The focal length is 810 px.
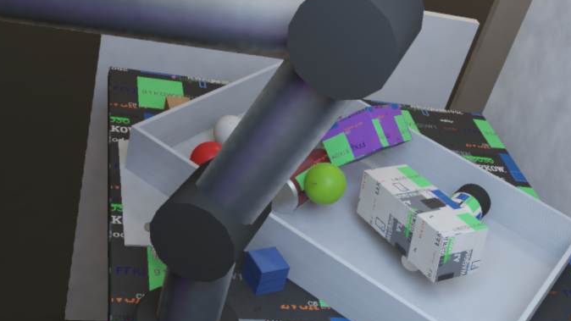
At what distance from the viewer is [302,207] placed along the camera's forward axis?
4.050 ft

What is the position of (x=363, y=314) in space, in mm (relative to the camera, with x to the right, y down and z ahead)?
(101, 201, 1044)

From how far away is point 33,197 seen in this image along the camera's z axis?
2389mm

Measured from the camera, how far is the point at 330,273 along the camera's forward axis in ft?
3.45

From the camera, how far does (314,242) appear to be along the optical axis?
1056 millimetres

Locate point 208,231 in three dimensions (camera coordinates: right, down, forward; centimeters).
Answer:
(-7.6, 7.1, 80.8)

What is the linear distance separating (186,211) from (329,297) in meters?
0.33

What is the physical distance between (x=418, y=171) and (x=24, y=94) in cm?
183.8

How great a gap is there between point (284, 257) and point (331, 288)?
7.9 centimetres

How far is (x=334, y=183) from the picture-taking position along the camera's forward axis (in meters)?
1.15

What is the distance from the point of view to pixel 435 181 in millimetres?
1374

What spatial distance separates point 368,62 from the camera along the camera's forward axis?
663mm

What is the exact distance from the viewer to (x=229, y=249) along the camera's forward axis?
809 millimetres

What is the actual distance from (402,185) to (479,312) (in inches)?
8.22

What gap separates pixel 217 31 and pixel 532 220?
2.508ft

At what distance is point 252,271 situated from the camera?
1060mm

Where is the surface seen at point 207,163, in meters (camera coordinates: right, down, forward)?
(-0.085, 0.004, 0.883)
